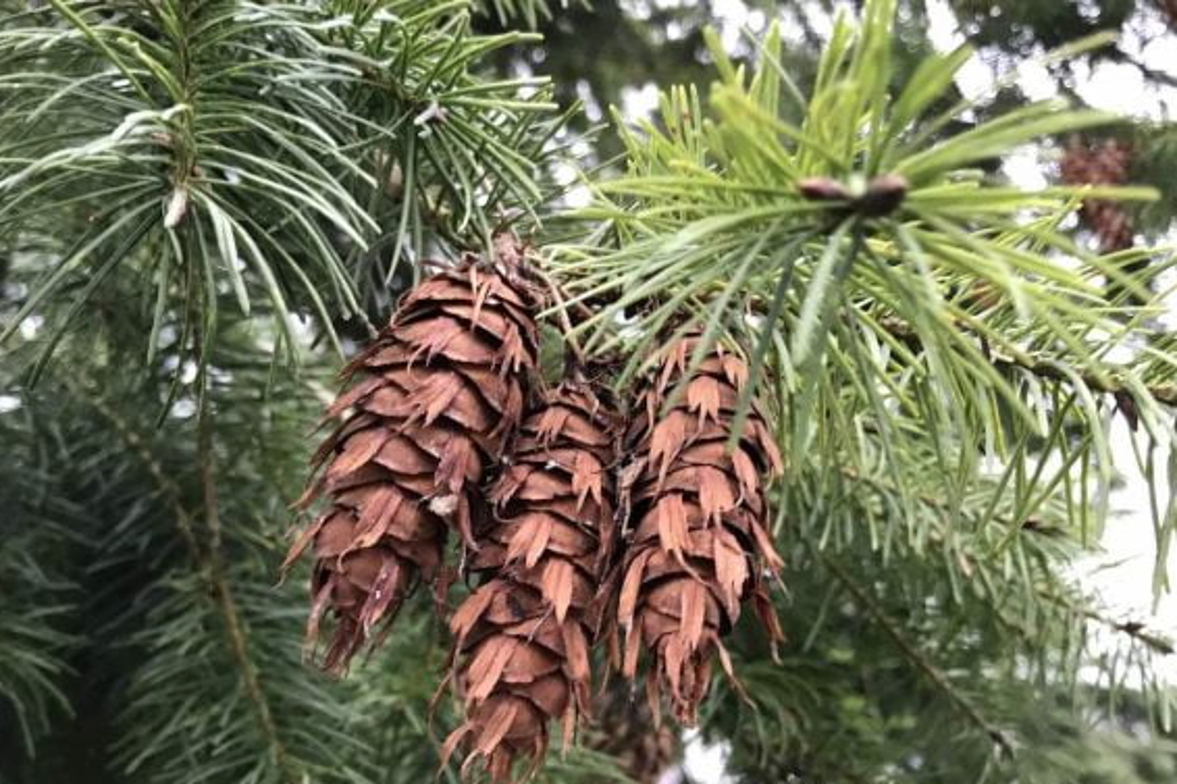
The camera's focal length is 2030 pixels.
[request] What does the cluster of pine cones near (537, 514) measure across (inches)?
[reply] 3.2 in, roughly.
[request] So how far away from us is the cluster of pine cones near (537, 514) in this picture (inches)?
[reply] It's about 13.3 in away.
